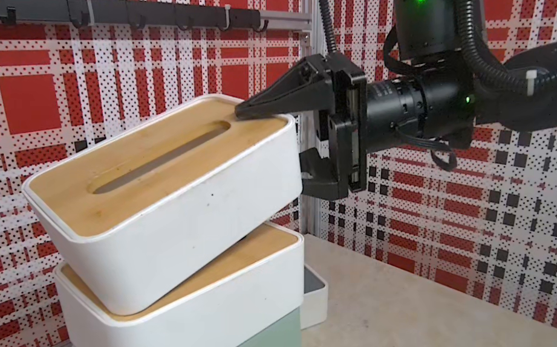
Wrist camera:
Q: What's the range from the camera to the spot at pixel (190, 142)? Report lengths in inches. Tell me briefly.
A: 13.1 inches or so.
Q: Let me know the depth of the spot at pixel (234, 90). Report lengths in inches. Tell me briefly.
A: Somewhere near 32.9 inches.
Q: What's the distance to the spot at pixel (257, 344) from the camera position? Report lengths in inches. Tell me briefly.
A: It's roughly 12.7 inches from the lens.
Q: please estimate depth for the spot at pixel (76, 174)
Report lengths in inches. Tell me briefly.
A: Somewhere near 12.1 inches.
Q: depth check: the spot at pixel (435, 218) beyond the spot at pixel (84, 172)?
A: Yes.
